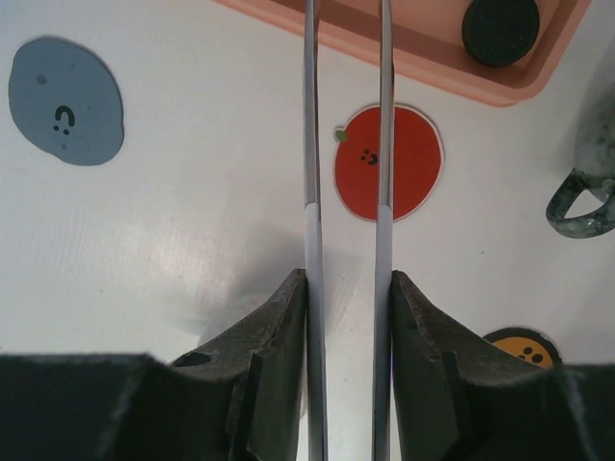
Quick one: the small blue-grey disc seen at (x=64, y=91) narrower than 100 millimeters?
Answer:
yes
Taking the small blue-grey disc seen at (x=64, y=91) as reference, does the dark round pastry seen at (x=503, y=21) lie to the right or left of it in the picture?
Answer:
right
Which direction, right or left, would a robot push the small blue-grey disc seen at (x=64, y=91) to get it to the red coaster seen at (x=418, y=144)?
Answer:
right
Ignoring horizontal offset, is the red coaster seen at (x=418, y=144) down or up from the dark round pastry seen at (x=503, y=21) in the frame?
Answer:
down
